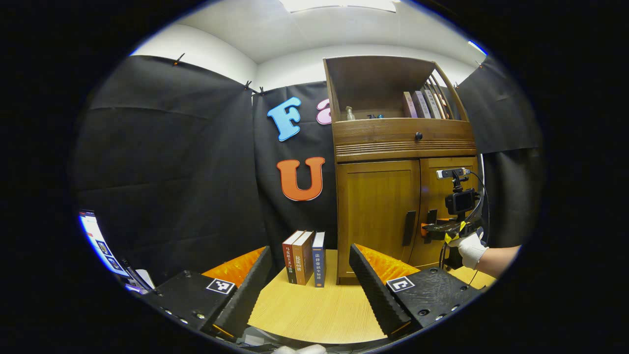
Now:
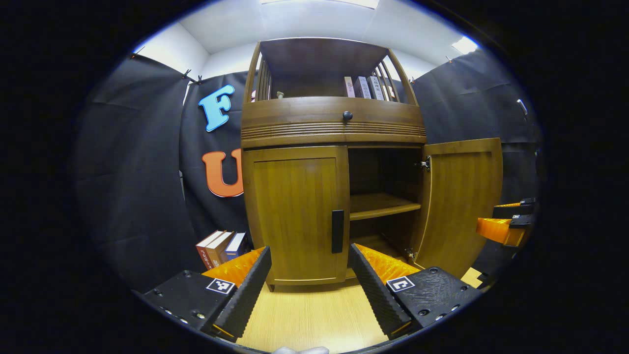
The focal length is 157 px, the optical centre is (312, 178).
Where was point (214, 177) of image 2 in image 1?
[289, 183]
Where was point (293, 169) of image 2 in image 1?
[379, 179]
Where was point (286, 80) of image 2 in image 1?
[350, 94]
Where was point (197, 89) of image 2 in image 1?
[262, 100]
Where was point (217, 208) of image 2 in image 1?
[290, 211]
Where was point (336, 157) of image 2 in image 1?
[411, 169]
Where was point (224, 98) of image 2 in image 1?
[292, 110]
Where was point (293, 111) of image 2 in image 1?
[377, 131]
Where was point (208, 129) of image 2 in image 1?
[281, 138]
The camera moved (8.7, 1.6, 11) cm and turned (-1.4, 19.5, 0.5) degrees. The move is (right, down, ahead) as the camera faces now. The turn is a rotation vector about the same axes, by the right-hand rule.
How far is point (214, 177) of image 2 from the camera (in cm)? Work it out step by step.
Match in image 1: (289, 183)
Lens distortion: too large to triangulate
Estimated depth ~ 75.1 cm
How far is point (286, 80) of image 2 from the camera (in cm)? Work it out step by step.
Match in image 1: (350, 94)
Lens distortion: too large to triangulate
Estimated depth ~ 66.7 cm
